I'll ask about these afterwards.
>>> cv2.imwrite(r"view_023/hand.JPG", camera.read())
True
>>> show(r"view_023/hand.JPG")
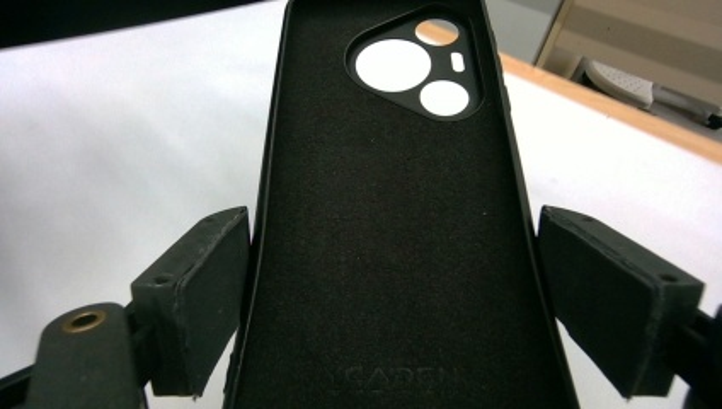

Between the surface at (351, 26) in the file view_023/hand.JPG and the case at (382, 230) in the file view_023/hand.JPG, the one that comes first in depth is the case at (382, 230) in the file view_023/hand.JPG.
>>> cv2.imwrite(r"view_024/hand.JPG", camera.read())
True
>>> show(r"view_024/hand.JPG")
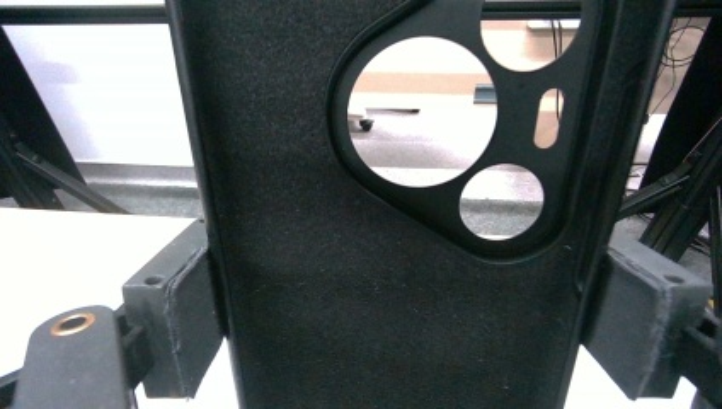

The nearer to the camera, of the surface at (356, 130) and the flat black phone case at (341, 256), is the flat black phone case at (341, 256).
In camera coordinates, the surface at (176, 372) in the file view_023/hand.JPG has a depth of 6.0 cm.
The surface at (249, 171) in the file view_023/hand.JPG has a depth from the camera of 24.7 cm.
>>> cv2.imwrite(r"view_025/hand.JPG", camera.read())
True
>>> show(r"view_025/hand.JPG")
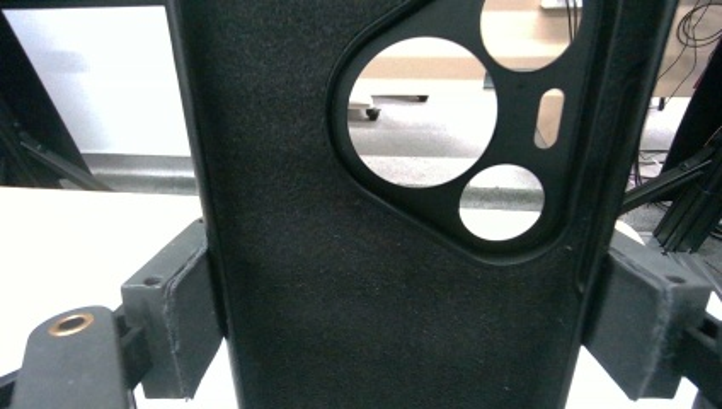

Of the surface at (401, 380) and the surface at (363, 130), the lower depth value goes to the surface at (401, 380).
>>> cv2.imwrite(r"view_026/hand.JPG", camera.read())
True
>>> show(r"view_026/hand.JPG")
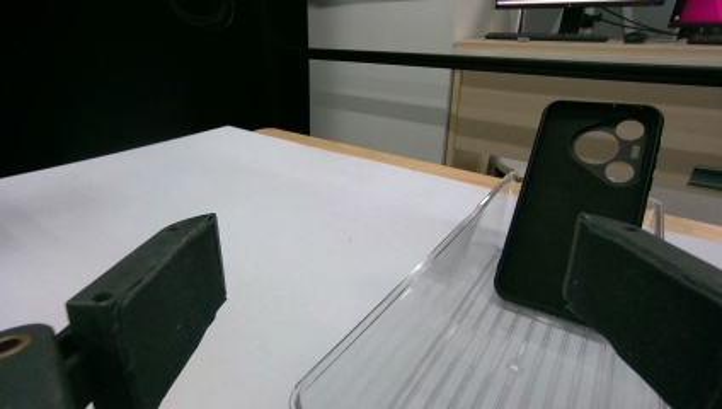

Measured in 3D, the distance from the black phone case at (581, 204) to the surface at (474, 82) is 128.8 cm.
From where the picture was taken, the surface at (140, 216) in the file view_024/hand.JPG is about 41.4 cm away.
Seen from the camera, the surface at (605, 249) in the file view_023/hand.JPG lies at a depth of 6.9 cm.
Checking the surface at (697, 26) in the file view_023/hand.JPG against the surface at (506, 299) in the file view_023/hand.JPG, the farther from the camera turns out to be the surface at (697, 26) in the file view_023/hand.JPG.
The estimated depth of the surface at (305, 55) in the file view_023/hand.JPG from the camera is 12.5 cm.
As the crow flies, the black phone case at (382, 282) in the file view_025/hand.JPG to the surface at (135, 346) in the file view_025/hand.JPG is 4.5 cm.
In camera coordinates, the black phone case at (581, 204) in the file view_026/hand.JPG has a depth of 26.3 cm.
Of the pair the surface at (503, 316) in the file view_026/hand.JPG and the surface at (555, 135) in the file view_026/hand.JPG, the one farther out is the surface at (555, 135) in the file view_026/hand.JPG.
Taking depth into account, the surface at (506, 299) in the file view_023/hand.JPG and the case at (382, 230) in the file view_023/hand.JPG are 3.3 cm apart.
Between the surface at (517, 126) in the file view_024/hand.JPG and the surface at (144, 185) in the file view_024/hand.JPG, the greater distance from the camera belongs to the surface at (144, 185) in the file view_024/hand.JPG.
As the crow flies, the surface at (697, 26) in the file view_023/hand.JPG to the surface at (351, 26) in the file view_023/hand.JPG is 136.1 cm.
